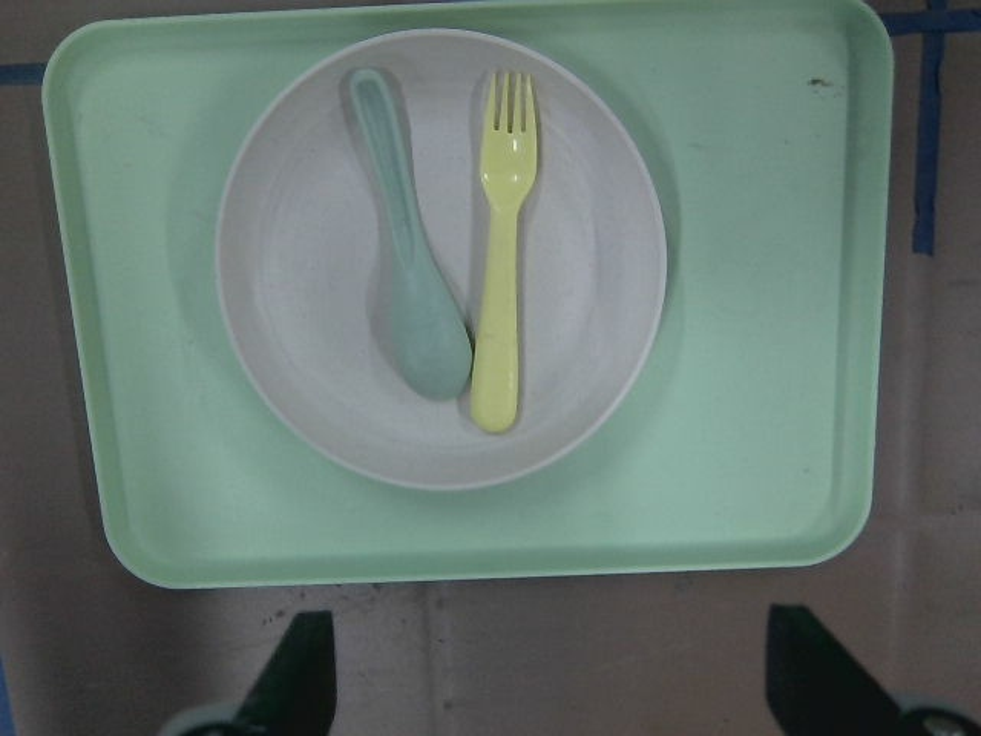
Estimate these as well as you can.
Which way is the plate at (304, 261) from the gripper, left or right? Left
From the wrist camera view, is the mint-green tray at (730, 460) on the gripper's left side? No
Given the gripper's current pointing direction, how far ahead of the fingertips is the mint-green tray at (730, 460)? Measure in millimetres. 193 millimetres
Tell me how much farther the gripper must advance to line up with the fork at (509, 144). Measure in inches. 6.7 inches
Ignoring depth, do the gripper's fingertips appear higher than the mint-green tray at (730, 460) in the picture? No
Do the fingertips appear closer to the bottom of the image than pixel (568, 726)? No
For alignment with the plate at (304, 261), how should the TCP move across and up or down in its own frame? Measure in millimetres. Left: 102 millimetres; up: 90 millimetres
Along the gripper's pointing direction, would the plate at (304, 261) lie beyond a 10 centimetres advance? Yes
